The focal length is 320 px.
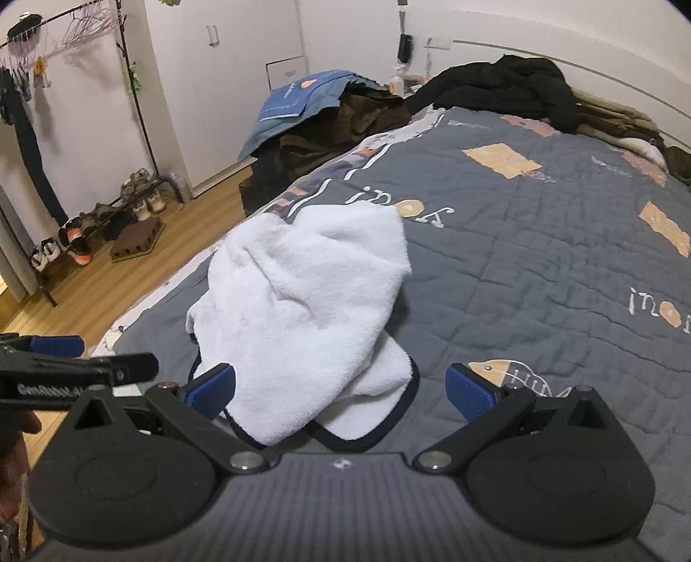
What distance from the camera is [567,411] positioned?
0.067 metres

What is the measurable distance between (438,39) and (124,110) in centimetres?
197.0

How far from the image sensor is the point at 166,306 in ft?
1.465

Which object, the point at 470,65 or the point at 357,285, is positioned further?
the point at 470,65

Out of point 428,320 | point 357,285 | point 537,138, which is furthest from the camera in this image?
point 537,138

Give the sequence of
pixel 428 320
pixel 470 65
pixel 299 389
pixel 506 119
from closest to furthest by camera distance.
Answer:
pixel 299 389, pixel 428 320, pixel 506 119, pixel 470 65

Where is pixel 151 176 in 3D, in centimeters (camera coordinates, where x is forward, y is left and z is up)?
(167.1, 119.0, 69.6)

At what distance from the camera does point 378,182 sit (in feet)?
2.191

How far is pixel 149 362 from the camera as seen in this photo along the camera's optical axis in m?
0.167

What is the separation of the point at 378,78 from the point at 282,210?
1.734m

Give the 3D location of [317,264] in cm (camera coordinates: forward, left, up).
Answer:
(32.7, 2.4, 2.3)

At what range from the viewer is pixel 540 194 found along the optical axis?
1.964 feet

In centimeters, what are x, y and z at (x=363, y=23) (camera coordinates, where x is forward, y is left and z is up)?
(154.7, -14.5, 170.0)

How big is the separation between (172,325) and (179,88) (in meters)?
1.594

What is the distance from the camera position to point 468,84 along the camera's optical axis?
115.9cm

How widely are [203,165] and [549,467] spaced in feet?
6.684

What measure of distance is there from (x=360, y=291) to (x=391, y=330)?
0.288ft

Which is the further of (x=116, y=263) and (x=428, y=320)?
(x=116, y=263)

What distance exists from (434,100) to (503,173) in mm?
864

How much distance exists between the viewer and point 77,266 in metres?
1.434

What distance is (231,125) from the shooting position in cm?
175.0

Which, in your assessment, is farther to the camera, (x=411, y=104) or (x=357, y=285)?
(x=411, y=104)

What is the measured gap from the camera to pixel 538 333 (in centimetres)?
35.2
